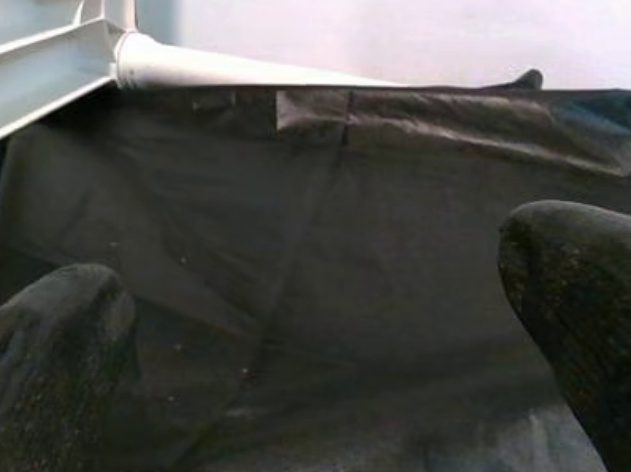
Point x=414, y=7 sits 61.2 centimeters from the camera.
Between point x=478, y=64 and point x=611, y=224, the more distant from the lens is point x=478, y=64.
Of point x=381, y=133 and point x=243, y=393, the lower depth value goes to point x=243, y=393.
